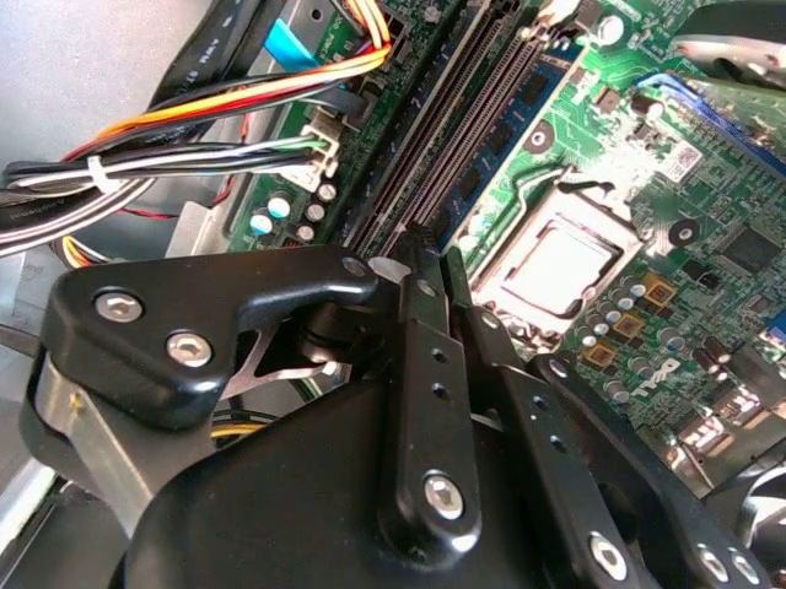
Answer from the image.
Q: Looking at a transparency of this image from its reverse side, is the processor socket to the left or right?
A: left
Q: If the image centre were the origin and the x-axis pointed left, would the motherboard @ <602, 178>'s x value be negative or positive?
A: negative
